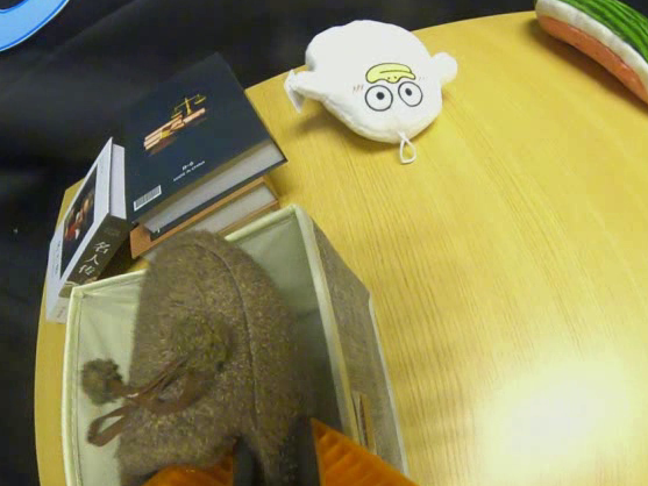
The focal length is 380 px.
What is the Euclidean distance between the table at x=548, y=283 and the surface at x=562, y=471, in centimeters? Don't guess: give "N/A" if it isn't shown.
19.5
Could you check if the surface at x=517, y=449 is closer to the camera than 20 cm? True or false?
false
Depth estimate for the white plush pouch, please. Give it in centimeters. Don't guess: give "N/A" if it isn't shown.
37.4
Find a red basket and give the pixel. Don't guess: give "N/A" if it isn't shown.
N/A
